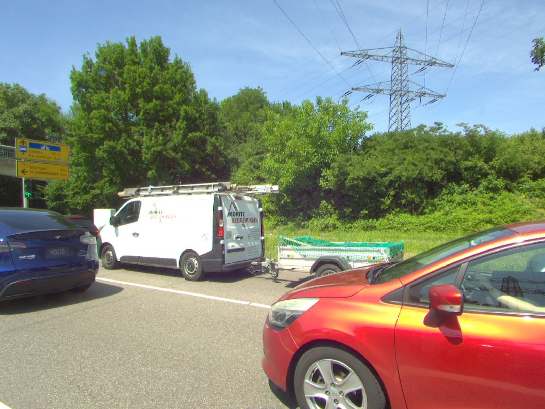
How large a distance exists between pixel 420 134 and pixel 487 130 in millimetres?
3594

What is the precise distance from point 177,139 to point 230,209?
55.2 feet

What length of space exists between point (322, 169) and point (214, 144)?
9.14 metres

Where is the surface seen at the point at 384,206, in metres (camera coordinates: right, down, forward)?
(5.94, 0.08, 17.87)

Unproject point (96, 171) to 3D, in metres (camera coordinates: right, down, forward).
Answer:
(-16.76, -3.04, 31.75)

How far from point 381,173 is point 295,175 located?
4.78 metres

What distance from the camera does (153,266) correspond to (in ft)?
27.2

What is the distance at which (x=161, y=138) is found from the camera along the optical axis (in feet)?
73.0

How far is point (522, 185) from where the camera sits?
17.2 metres

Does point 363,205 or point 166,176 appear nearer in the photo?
point 363,205

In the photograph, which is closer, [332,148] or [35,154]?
[332,148]

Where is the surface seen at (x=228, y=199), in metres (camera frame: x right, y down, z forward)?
(-0.98, -0.11, 7.48)

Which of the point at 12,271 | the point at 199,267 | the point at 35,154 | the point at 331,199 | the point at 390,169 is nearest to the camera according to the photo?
the point at 12,271

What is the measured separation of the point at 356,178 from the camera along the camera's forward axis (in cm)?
1745

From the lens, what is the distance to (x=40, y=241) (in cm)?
514

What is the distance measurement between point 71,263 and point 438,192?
59.6 feet

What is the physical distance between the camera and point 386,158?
1834 centimetres

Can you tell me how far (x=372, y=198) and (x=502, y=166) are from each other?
6.51m

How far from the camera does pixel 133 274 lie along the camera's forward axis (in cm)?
835

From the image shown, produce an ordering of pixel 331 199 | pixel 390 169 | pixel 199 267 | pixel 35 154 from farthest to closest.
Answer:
pixel 35 154, pixel 331 199, pixel 390 169, pixel 199 267

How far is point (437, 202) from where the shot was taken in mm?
17759

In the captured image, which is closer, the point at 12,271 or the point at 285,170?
the point at 12,271

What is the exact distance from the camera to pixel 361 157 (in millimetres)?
19244
